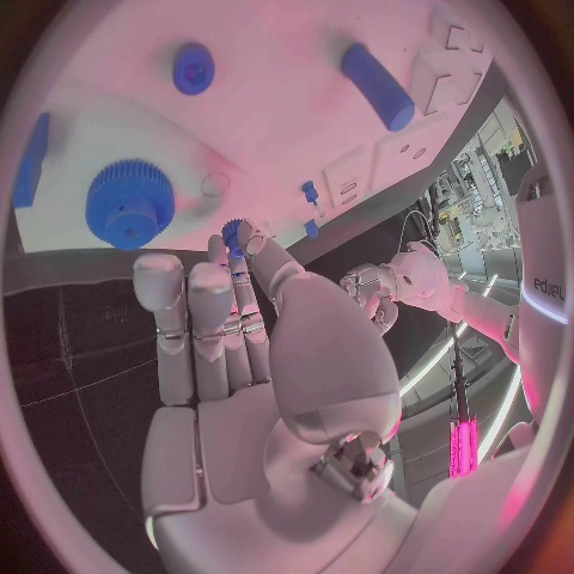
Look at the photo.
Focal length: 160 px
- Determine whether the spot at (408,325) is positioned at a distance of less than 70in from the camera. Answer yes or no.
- Yes.
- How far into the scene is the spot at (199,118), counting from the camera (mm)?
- 52mm.
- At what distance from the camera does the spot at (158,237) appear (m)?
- 0.123m.
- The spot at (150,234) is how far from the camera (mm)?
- 85mm.
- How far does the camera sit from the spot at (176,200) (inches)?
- 3.9in.
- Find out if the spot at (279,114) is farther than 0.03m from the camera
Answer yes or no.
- Yes.
